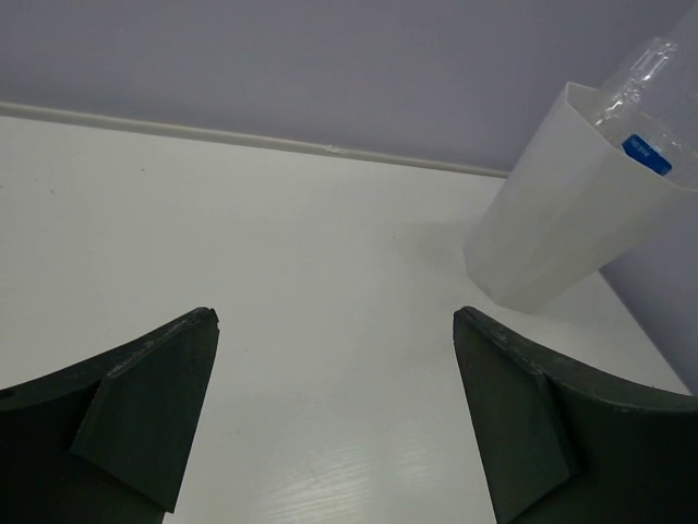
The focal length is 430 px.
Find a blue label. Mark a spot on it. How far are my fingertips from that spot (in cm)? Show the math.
Where the fingertips would meet: pixel (335, 314), depth ≈ 14.9 cm
Blue label: pixel (636, 147), depth ≈ 51.7 cm
Forward = object depth - fingertip depth = 51.7 - 14.9 = 36.8 cm
Right of the fingertips ≈ 35.4 cm
Down from the fingertips ≈ -16.3 cm
Distance = √(forward² + right² + down²) = √(36.8² + 35.4² + (-16.3)²) = 53.6 cm
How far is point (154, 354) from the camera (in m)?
0.10
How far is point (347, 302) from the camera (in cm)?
55.3
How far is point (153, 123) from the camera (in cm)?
65.1
